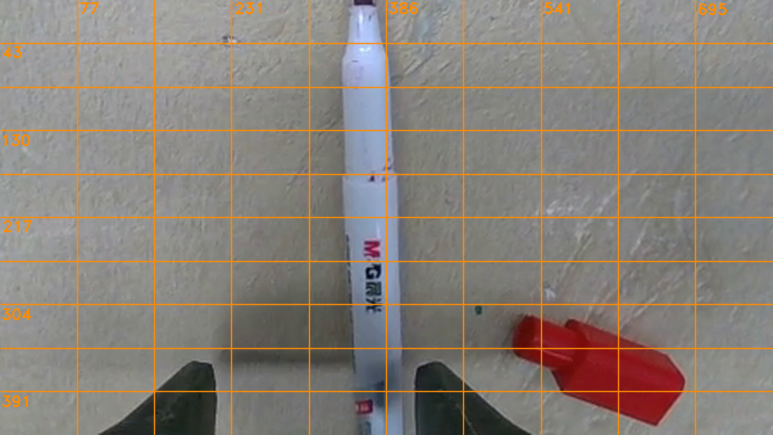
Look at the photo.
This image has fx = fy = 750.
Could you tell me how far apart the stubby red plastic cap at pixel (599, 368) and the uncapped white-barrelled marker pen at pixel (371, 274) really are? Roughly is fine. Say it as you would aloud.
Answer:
five centimetres
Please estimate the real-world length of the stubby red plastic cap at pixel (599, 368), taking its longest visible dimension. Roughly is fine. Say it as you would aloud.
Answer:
four centimetres
